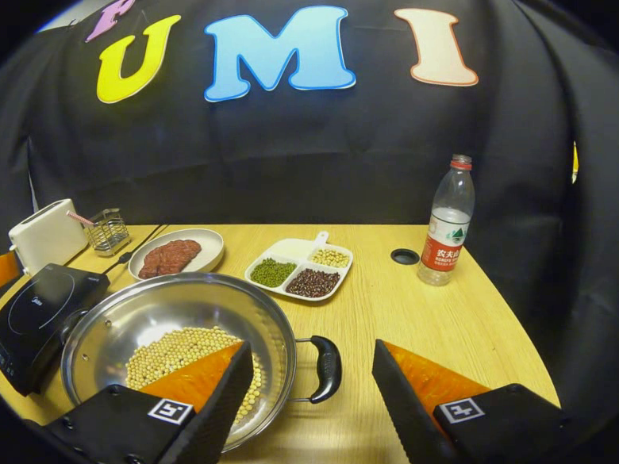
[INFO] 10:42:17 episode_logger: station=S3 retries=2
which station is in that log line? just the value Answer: S3
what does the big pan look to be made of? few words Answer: shiny metal, probably stainless steel
Tell me the distance from the camera to point x=342, y=162. I need it in mm. Answer: 567
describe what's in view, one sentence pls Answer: A gripper with orange fingers reaches over a table holding a big metal pan of pale round beans, a sectioned dish of beans, a plate of reddish-brown food, a black cooktop and a bottle, with colourful letters on a black backdrop behind.
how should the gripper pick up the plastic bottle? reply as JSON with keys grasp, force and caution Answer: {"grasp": "close the jaws around the sides of the body, keeping it upright", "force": "light to moderate", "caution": "thin plastic can crumple if squeezed too hard"}
